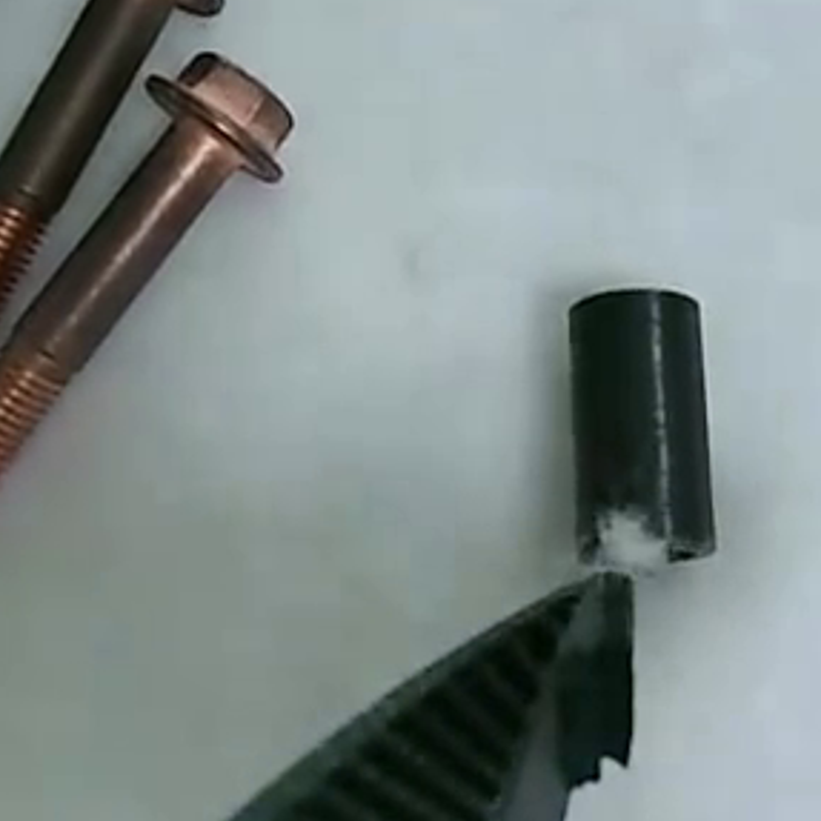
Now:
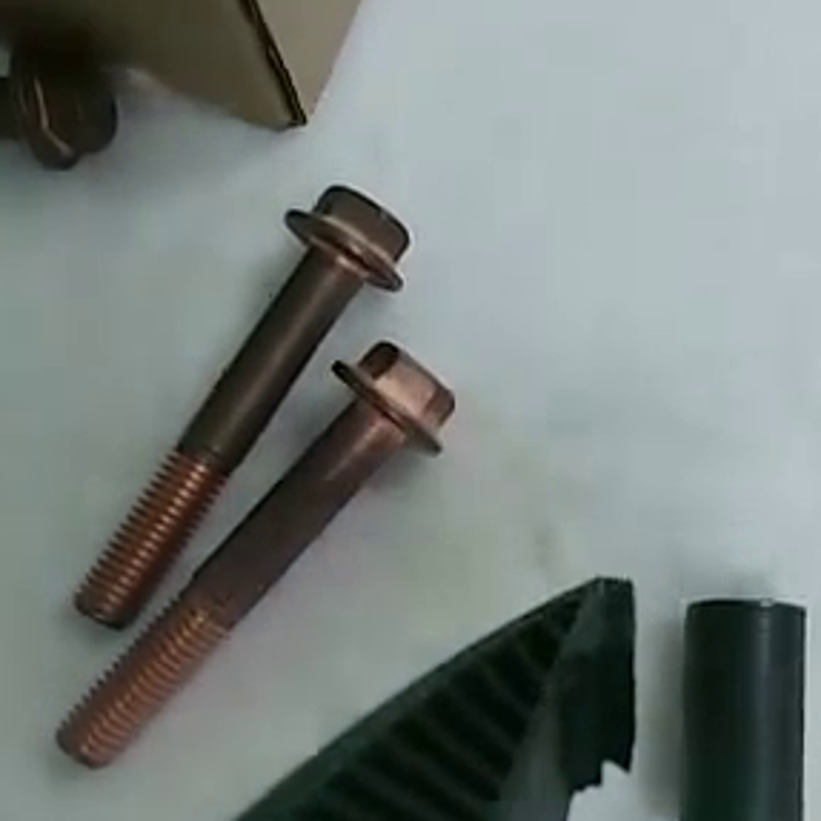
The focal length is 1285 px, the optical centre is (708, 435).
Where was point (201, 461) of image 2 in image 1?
[14, 205]
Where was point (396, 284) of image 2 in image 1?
[216, 5]
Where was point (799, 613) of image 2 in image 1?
[691, 305]
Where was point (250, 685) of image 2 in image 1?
[93, 444]
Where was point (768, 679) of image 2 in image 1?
[658, 372]
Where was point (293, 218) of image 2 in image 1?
out of view
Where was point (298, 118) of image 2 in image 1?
out of view
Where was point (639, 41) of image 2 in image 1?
out of view
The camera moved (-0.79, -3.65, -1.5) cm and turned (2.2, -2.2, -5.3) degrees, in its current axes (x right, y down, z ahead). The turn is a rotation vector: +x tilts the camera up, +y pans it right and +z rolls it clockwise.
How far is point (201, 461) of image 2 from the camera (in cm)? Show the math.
Match in image 1: (14, 205)
Lens distortion: small
Without the rotation = (14, 205) rotated by (-2.2, 2.2, 5.3) degrees = (102, 200)
Disparity in y = 200 - 461 = -261 px
Pixels from centre = 200 - 435 = -235 px
Depth = (focal length * move down - pixels from centre * move ahead) / disparity = (1285 * (-3.65) - (-235) * (-1.5)) / (-261) = (-4690.25 - 352.5) / (-261) = -5042.75 / (-261) = 19.3 cm
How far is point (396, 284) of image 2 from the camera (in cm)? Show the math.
Match in image 1: (216, 5)
Lens distortion: small
Without the rotation = (216, 5) rotated by (-2.2, 2.2, 5.3) degrees = (316, 24)
Disparity in y = 24 - 284 = -260 px
Pixels from centre = 24 - 435 = -411 px
Depth = (focal length * move down - pixels from centre * move ahead) / disparity = (1285 * (-3.65) - (-411) * (-1.5)) / (-260) = (-4690.25 - 616.5) / (-260) = -5306.75 / (-260) = 20.4 cm
